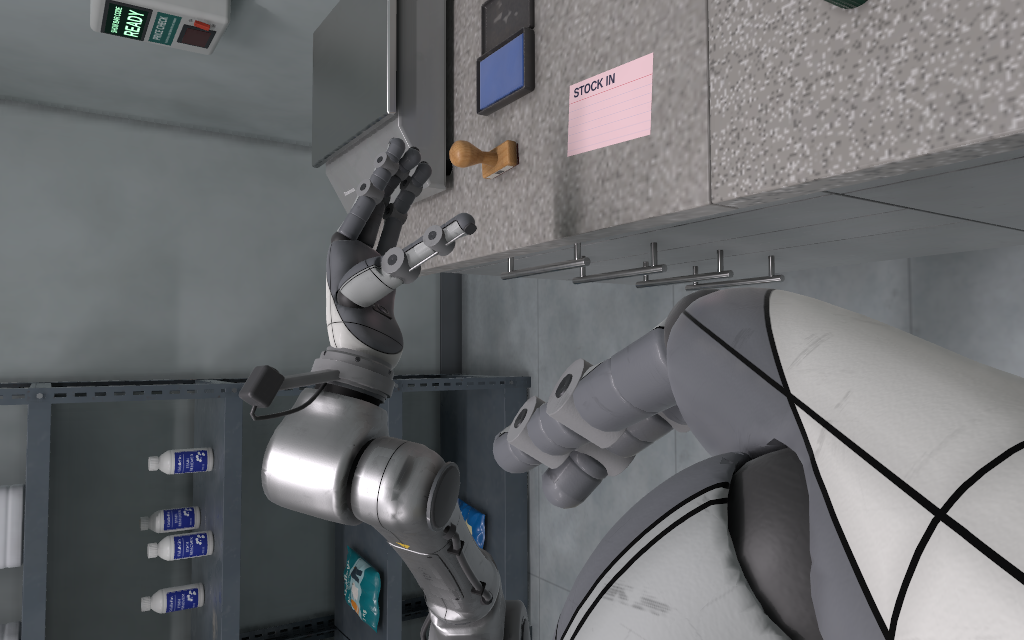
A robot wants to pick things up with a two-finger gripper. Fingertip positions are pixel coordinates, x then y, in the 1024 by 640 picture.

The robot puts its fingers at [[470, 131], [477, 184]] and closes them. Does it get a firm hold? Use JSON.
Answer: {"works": true}

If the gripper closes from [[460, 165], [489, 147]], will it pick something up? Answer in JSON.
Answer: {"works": true}

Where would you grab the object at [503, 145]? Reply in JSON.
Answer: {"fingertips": [[472, 137], [475, 177]]}

